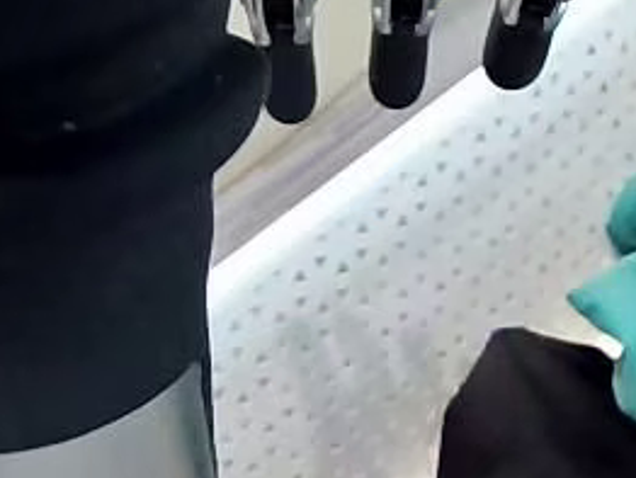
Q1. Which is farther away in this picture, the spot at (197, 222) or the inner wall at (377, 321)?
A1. the inner wall at (377, 321)

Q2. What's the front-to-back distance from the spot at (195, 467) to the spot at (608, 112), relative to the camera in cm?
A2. about 18.1 centimeters

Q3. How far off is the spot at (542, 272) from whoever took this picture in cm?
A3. about 26.8 centimeters

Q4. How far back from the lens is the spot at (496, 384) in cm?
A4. about 24.5 centimeters

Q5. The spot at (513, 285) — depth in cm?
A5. about 26.5 centimeters

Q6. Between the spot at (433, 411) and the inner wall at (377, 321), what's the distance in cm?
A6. about 4.1 centimeters

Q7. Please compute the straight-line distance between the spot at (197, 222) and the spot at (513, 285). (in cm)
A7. about 21.5 centimeters

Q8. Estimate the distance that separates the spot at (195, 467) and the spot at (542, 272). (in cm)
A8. about 21.1 centimeters

